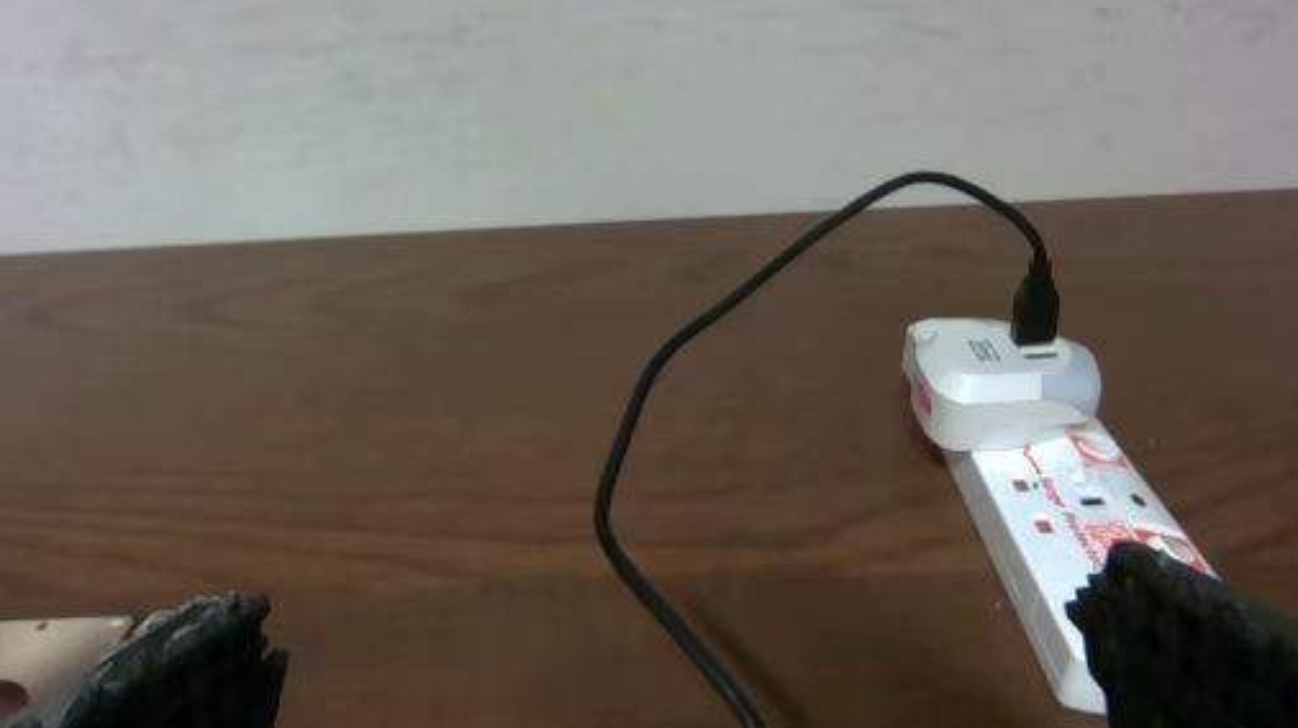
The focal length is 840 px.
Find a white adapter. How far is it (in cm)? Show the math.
Location: (1060, 501)
Edges: (980, 532), (1125, 459)
Apparent size = sqrt((1125 - 980)^2 + (532 - 459)^2) = 162 px
Real size: about 6.4 cm
Distance from the camera = focal length * real size / apparent size = 840 * 6.4 / 162 = 33.2 cm
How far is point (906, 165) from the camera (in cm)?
58.5
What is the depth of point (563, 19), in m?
0.55
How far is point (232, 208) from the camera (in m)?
0.62
